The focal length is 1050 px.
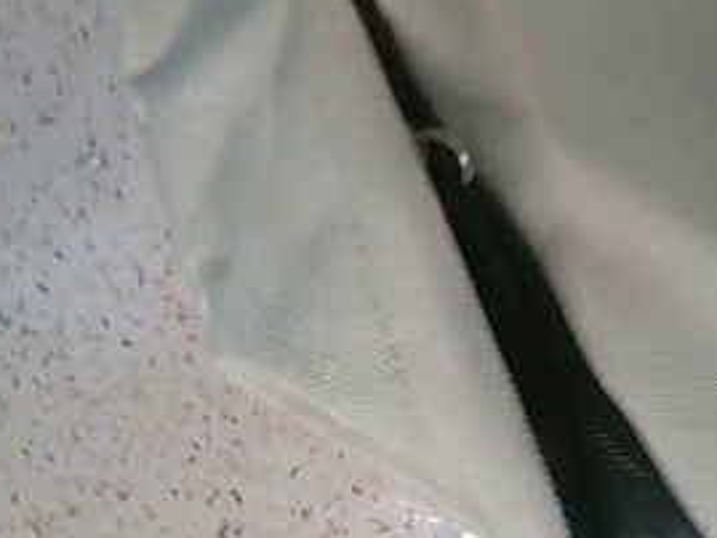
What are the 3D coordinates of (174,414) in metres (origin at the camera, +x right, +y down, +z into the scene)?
(-0.045, 0.036, 0.267)

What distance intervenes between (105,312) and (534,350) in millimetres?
136

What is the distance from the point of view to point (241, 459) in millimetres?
258

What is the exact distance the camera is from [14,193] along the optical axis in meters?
0.286

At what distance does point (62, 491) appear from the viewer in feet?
0.949

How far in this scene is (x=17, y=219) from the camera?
0.939 feet

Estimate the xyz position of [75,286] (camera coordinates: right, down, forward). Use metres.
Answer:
(-0.073, 0.004, 0.279)

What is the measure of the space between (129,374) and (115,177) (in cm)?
5.0

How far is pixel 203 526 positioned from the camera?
266 mm

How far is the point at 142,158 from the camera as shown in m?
0.262

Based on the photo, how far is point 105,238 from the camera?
10.69 inches

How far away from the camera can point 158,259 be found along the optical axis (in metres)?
0.264

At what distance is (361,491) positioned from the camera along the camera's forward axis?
0.795 feet

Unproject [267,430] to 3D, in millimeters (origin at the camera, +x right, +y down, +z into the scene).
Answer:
(-21, 38, 254)

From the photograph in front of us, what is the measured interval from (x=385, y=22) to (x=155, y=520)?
0.153 m
